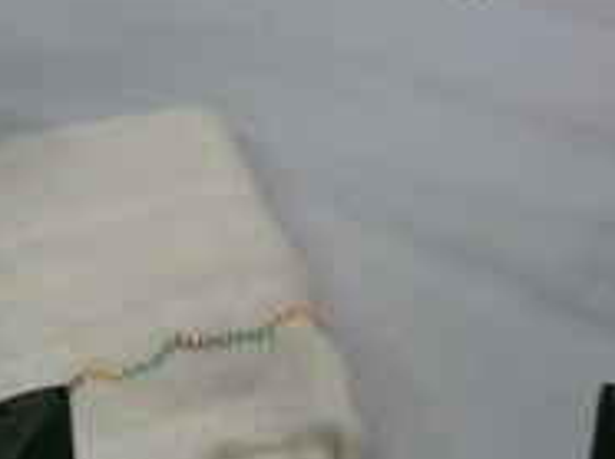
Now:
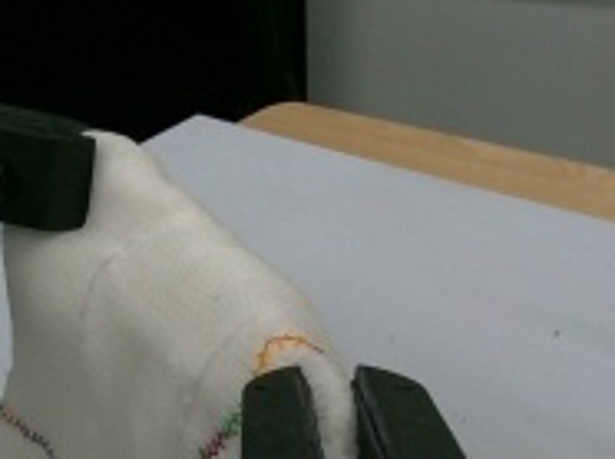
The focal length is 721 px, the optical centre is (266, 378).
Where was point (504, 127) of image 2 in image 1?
out of view
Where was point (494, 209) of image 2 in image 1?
out of view
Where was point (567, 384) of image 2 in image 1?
[469, 47]
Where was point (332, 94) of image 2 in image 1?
out of view
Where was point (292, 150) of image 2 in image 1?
out of view
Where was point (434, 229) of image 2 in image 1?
out of view
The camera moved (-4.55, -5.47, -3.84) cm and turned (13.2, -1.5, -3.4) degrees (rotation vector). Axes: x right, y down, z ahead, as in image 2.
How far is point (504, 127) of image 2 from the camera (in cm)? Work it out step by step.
In image 1: out of view, so can't triangulate
Depth: about 155.9 cm
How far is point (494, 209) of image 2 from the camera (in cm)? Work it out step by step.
In image 1: out of view, so can't triangulate
Depth: about 42.6 cm
